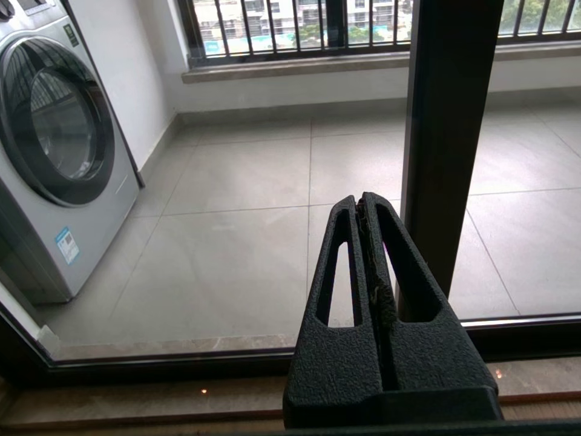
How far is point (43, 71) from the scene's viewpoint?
1090 mm

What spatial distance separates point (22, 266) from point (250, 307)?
63.2 centimetres

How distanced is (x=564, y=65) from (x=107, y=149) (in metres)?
2.165

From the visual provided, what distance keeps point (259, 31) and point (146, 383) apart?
1857 mm

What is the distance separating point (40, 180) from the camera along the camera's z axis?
107.6cm

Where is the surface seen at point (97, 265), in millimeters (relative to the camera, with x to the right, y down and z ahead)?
(-682, 171, 1449)

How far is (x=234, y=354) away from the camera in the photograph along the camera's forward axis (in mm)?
970

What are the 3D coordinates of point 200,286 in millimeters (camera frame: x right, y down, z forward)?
(-295, 227, 1323)

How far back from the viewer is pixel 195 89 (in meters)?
2.183

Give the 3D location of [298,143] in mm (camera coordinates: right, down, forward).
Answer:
(40, -374, 1972)

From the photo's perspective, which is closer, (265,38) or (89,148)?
(89,148)

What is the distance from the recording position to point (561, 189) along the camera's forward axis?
143.8cm

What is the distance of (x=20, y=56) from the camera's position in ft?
3.383

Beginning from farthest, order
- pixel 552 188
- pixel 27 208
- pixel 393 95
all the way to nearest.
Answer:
pixel 393 95, pixel 552 188, pixel 27 208

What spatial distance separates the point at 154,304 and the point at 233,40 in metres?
1.562

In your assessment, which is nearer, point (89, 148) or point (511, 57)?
point (89, 148)

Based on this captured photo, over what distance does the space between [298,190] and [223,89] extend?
0.884 m

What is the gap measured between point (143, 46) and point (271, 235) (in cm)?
108.2

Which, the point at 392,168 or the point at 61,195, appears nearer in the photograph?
the point at 61,195

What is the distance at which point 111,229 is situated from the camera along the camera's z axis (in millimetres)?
1395

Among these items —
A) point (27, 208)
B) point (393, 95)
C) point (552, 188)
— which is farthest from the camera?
point (393, 95)

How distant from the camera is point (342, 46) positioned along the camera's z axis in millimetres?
2142

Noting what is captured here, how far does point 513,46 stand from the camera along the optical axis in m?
1.930
